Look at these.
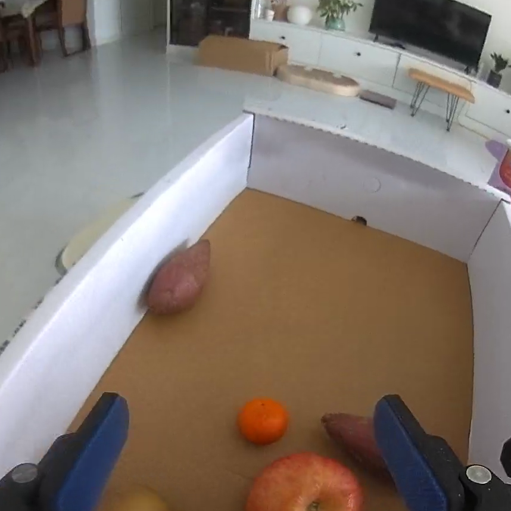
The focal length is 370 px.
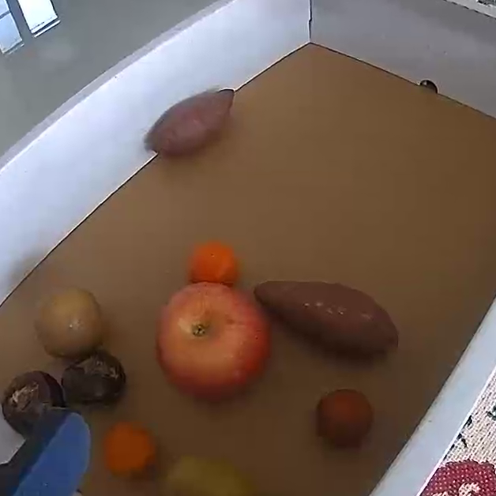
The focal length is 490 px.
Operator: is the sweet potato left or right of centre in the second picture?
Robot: right
